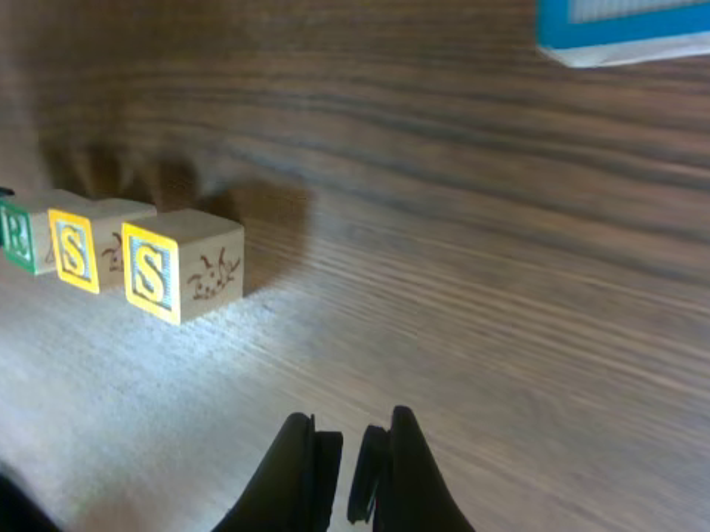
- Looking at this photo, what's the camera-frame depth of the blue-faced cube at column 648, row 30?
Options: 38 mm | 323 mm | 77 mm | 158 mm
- 77 mm
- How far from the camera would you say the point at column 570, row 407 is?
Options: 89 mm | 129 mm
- 129 mm
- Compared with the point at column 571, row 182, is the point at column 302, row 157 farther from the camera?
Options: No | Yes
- Yes
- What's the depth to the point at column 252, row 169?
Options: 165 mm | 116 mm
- 165 mm
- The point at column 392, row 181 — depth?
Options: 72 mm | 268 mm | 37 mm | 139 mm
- 139 mm
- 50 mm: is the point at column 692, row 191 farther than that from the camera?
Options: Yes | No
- Yes
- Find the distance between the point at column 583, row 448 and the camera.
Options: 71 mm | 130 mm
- 130 mm
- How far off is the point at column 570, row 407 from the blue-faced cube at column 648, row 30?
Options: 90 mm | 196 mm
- 90 mm
